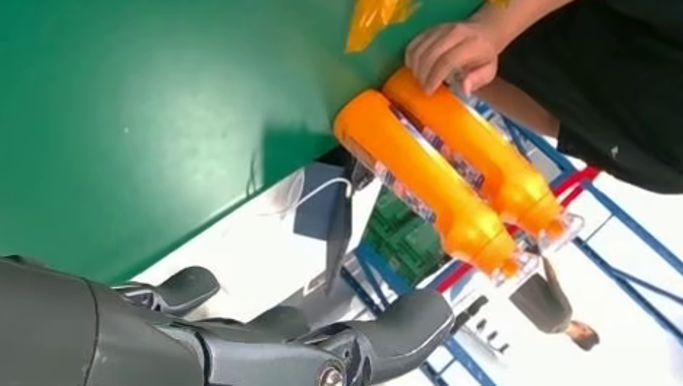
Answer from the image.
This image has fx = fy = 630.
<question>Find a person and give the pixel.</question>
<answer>(679, 28)</answer>
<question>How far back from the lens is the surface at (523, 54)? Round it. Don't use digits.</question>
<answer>ninety centimetres</answer>
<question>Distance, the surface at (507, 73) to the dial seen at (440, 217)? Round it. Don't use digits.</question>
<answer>not visible</answer>
